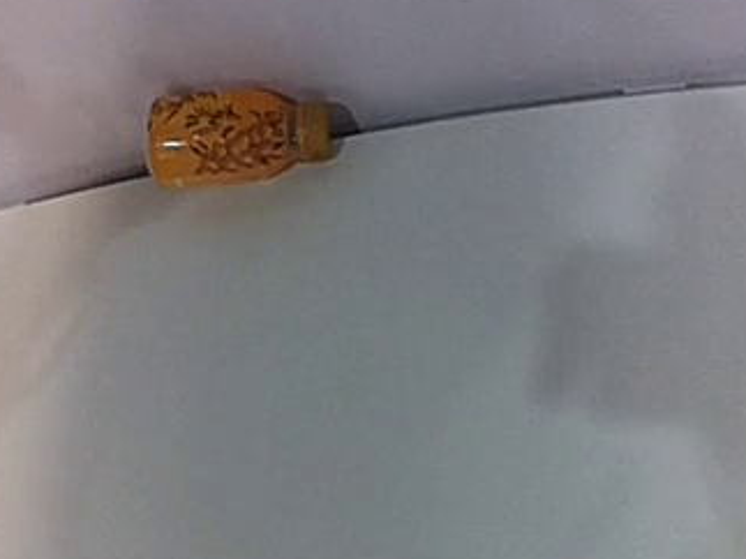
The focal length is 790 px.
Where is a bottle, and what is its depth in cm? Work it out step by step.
Pixel: (234, 137)
Edges: (151, 143), (328, 128)
Size in the image = √((328 - 151)² + (143 - 128)²) = 178 px
True size ≈ 11.4 cm
Depth = focal length · true size / size in the image = 790 · 11.4 / 178 = 50.6 cm
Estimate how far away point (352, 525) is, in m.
0.405
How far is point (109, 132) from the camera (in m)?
0.534
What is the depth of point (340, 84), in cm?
50.0
